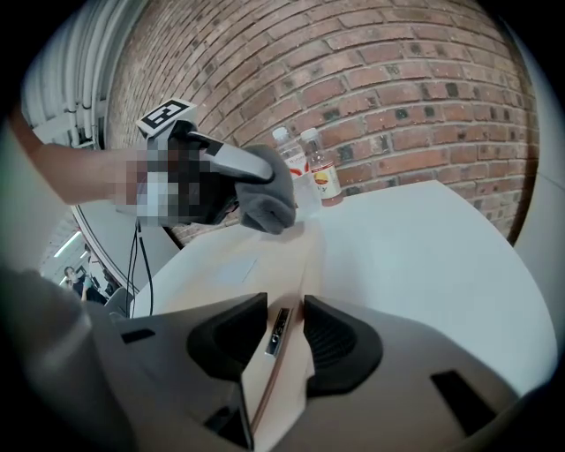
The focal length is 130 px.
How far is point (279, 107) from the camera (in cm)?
29.3
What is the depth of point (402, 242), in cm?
16.2
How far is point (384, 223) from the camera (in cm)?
21.0
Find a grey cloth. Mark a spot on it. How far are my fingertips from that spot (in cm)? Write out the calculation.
Where the fingertips would meet: at (276, 291), depth ≈ 10.7 cm
Grey cloth: at (267, 209), depth ≈ 14.4 cm
Ahead = object depth − fingertip depth = 14.4 − 10.7 = 3.7 cm
Right of the fingertips ≈ -1.1 cm
Down from the fingertips ≈ -7.4 cm
Total distance = √(ahead² + right² + down²) = √(3.7² + (-1.1)² + (-7.4)²) = 8.3 cm
